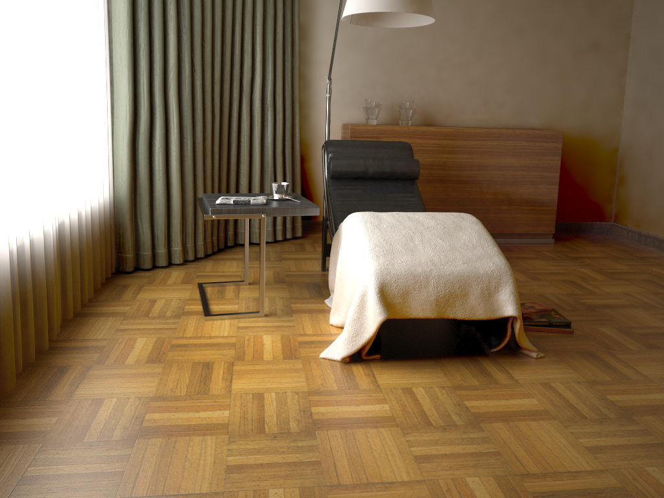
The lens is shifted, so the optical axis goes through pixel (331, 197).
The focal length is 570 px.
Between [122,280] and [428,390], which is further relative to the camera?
[122,280]

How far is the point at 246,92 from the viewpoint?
3972 mm

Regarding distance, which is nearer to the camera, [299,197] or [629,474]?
[629,474]

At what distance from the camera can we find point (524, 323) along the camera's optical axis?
263cm

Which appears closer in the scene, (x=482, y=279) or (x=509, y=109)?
(x=482, y=279)

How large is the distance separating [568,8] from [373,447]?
4.27 meters

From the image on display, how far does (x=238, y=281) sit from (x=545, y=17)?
133 inches

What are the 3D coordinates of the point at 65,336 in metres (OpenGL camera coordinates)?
(-1.12, -0.58, -2.40)

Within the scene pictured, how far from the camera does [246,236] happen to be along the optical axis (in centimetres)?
316

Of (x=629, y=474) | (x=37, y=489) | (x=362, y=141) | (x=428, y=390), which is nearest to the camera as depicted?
(x=37, y=489)

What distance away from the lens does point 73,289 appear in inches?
101

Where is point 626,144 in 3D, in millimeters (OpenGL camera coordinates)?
(2520, 456, -4907)

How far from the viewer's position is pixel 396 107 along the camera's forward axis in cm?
439

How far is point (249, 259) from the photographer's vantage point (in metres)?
3.77

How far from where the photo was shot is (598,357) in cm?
235

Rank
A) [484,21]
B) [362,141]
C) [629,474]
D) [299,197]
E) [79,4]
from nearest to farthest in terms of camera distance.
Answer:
[629,474]
[79,4]
[299,197]
[362,141]
[484,21]

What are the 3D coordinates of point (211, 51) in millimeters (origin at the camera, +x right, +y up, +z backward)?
(-764, 927, -3639)

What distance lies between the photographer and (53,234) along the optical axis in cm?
227

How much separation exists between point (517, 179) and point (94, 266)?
3.09 meters

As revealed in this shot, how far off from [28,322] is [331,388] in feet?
3.60

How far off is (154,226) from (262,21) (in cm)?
160

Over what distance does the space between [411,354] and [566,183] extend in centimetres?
324

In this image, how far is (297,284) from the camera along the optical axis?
325 cm
